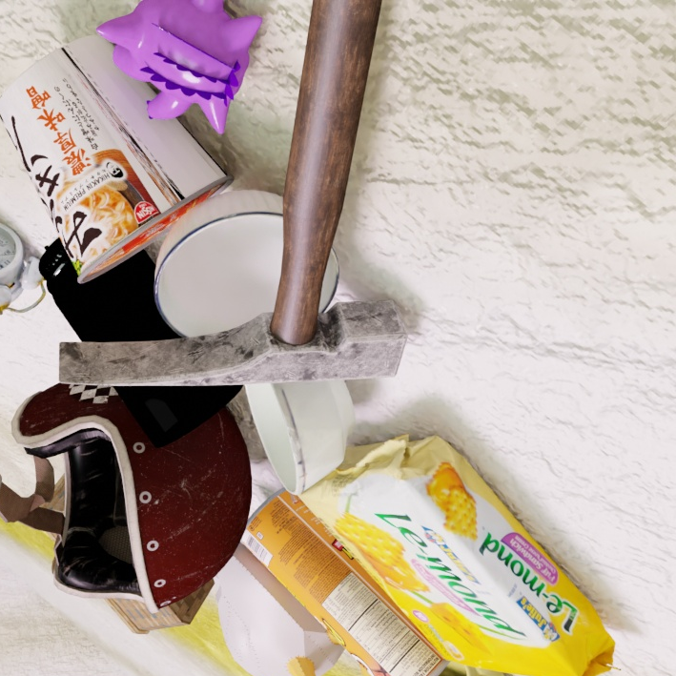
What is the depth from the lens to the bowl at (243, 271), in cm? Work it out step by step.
Edges: (155, 262), (338, 262)
Actual span across the view: about 12.0 cm
Span in the image = 338 - 155 = 183 px
Focal length: about 870 px
Distance = focal length * actual span / span in the image = 870 * 12.0 / 183 = 57.0 cm
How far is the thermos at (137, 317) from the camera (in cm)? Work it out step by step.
Edges: (57, 239), (191, 430)
Actual span across the view: about 19.0 cm
Span in the image = sqrt((191 - 57)^2 + (430 - 239)^2) = 233 px
Distance = focal length * actual span / span in the image = 870 * 19.0 / 233 = 70.9 cm
